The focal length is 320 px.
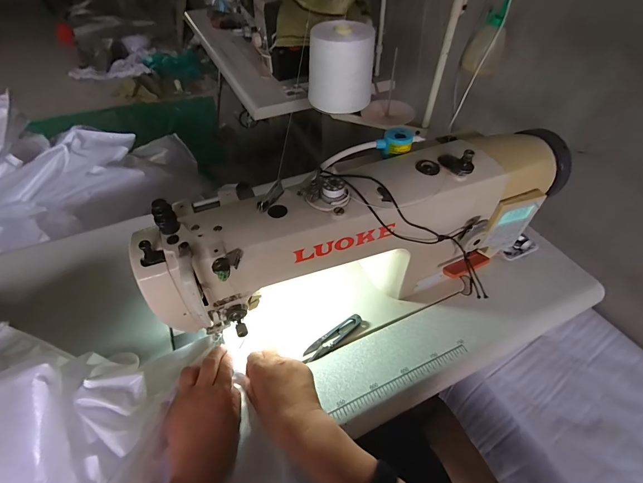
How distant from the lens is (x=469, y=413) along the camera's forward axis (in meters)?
0.692

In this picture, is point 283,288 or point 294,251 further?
point 283,288

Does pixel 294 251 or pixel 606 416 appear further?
pixel 606 416

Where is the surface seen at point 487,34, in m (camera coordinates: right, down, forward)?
(0.311, -0.387, 0.591)

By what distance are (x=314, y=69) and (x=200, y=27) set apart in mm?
1231

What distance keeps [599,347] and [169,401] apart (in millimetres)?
852

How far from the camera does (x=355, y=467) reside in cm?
30.7

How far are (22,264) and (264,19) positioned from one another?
0.964 m

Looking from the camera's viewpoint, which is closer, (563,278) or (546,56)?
(563,278)

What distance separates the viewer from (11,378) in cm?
29.5

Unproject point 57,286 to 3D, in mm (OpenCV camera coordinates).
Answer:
(-448, 76, 534)

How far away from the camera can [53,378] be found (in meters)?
0.313

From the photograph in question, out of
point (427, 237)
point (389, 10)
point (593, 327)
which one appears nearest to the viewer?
point (427, 237)

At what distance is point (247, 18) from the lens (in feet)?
4.450

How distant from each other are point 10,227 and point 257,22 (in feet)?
3.487

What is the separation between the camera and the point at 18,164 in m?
1.064

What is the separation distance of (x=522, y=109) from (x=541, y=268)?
0.487 metres

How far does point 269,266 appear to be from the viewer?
1.122 feet

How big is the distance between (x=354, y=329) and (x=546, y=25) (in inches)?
32.00

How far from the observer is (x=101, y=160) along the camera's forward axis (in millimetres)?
1186

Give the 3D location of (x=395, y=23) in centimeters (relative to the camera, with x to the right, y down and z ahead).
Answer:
(25.5, -75.2, 108.9)

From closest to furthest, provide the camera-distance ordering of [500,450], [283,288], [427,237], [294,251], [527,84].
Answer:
1. [294,251]
2. [427,237]
3. [283,288]
4. [500,450]
5. [527,84]

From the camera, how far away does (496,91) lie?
0.854 meters
